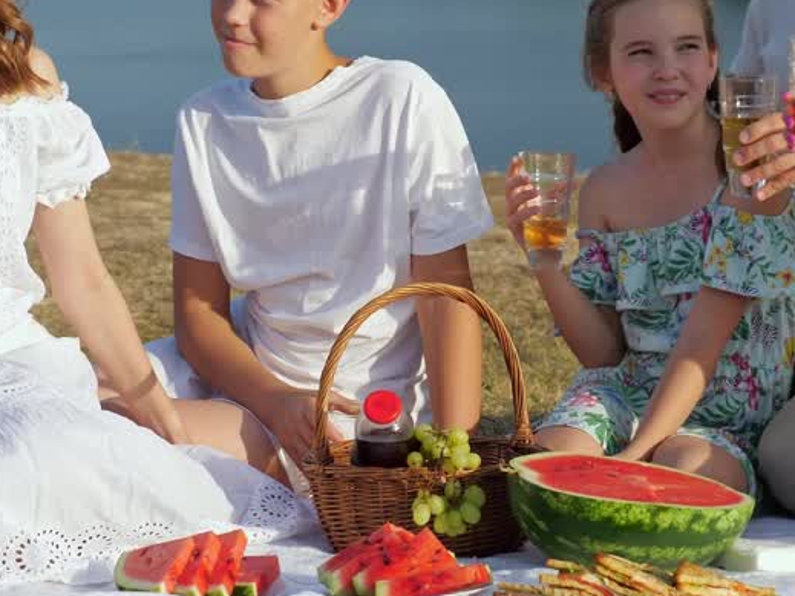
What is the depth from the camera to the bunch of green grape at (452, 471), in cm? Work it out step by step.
Edge pixels: (447, 431), (447, 538)
Real size across the view: about 23.6 cm
Apparent size = 538 - 431 = 107 px
Focal length: about 1960 px
Distance from the camera = focal length * real size / apparent size = 1960 * 23.6 / 107 = 432.3 cm
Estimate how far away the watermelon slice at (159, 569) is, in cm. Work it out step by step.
Edge pixels: (114, 569), (194, 550)
Real size across the view: about 17.5 cm
Apparent size = sqrt((194 - 114)^2 + (569 - 550)^2) = 82 px
Distance from the camera = focal length * real size / apparent size = 1960 * 17.5 / 82 = 418.3 cm
